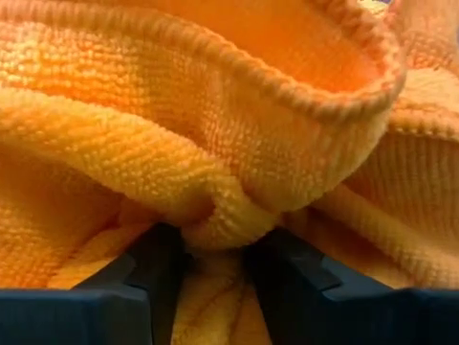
Query: In which lateral direction, left or right, does the cloth seen at (113, 85) sit relative to the gripper?
(a) left
(b) right
Result: (a) left
